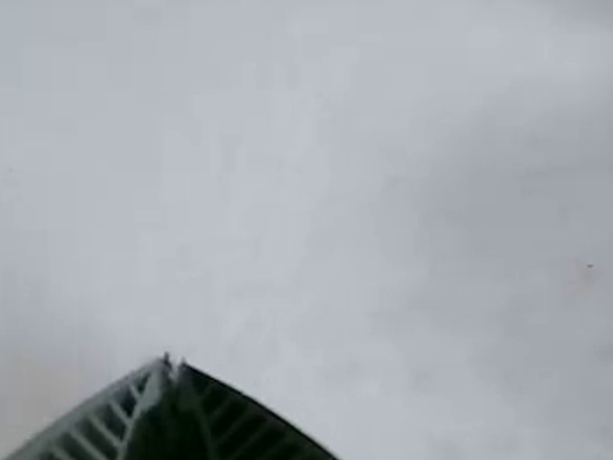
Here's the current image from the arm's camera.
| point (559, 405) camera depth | 20.7 cm |
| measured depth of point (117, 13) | 30.9 cm |
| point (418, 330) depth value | 22.1 cm |
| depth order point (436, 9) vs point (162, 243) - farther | Point (436, 9) |
